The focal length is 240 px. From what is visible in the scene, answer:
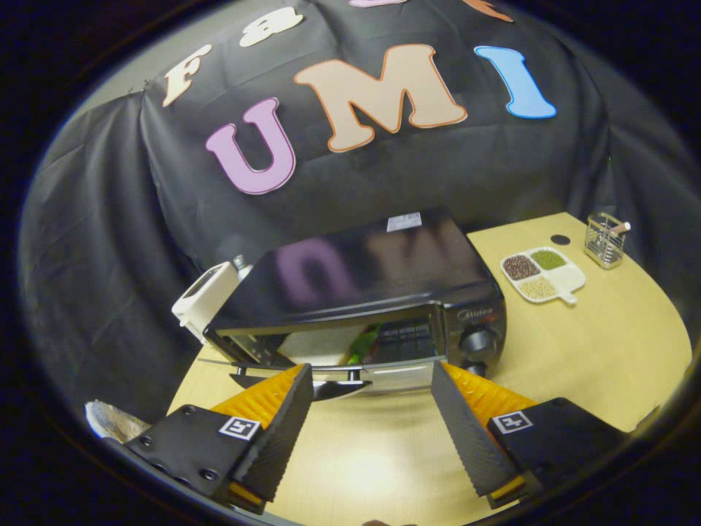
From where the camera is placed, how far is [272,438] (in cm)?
6.3

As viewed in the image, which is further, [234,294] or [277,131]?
[277,131]

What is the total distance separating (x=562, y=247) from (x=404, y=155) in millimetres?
473

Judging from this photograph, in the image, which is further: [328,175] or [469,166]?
[328,175]

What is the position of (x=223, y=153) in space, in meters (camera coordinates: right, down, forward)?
(-0.408, -0.398, 0.603)

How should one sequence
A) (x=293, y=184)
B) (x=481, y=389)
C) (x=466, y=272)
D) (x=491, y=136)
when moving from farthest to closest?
(x=293, y=184) > (x=491, y=136) > (x=466, y=272) > (x=481, y=389)

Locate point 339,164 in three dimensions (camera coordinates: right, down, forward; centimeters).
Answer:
(-3.3, -30.0, 58.9)

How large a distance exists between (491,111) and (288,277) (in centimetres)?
63.5

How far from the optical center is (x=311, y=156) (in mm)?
585

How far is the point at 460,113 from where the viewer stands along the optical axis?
0.432 meters

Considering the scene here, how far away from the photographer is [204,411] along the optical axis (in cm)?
6.6

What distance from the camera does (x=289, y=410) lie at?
8.8 centimetres

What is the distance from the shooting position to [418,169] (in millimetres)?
557

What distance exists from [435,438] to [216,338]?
0.323 metres

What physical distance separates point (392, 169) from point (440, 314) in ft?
1.669

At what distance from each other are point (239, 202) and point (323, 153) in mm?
340

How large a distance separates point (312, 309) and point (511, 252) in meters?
0.480

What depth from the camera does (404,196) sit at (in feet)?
2.008

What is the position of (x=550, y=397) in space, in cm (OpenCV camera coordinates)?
(26.4, 20.7, 18.3)

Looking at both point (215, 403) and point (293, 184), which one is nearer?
point (215, 403)

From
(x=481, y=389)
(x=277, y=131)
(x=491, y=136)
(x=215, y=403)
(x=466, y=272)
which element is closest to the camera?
(x=481, y=389)

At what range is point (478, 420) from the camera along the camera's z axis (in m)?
0.064

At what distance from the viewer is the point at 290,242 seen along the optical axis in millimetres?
773
